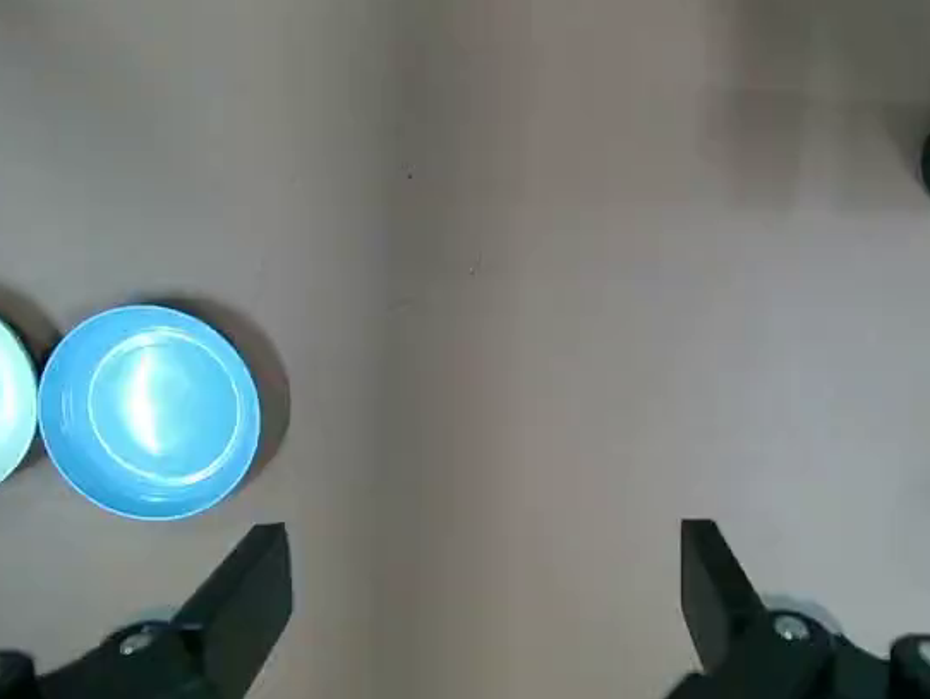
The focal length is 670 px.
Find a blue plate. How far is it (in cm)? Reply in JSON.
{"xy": [144, 395], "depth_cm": 61.2}
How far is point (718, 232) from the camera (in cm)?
60.1
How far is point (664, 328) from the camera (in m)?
0.611
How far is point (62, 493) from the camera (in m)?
0.624
